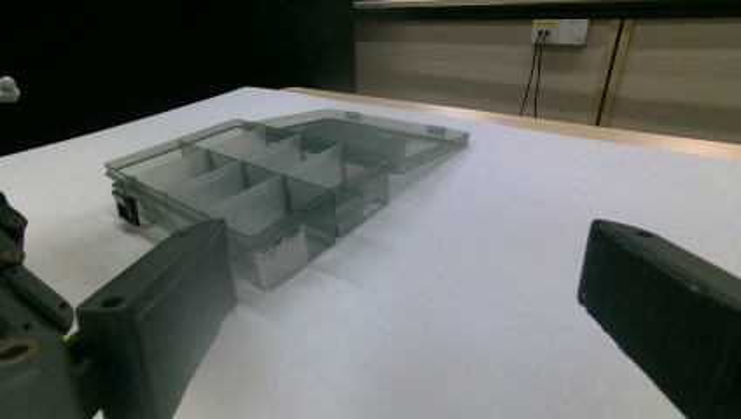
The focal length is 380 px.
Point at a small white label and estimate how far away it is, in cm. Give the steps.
Location: (282, 257)
Endpoints: (261, 273), (306, 242)
Span in pixels = sqrt((306 - 261)^2 + (273 - 242)^2) = 55 px
Actual span ≈ 3.2 cm
Depth = focal length * actual span / span in pixels = 380 * 3.2 / 55 = 22.1 cm
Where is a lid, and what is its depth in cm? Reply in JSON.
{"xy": [409, 144], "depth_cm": 40.2}
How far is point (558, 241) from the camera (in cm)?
24.7
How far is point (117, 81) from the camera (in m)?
0.772
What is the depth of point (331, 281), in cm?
22.9
